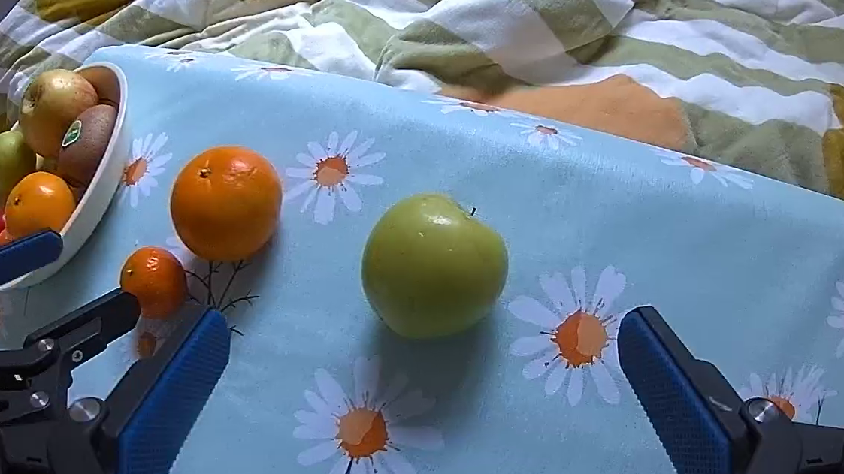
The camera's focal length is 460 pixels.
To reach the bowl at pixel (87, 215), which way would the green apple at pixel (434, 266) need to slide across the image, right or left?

left

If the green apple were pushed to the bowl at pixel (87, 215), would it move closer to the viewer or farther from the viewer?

farther

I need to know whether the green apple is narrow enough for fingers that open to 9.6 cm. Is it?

yep

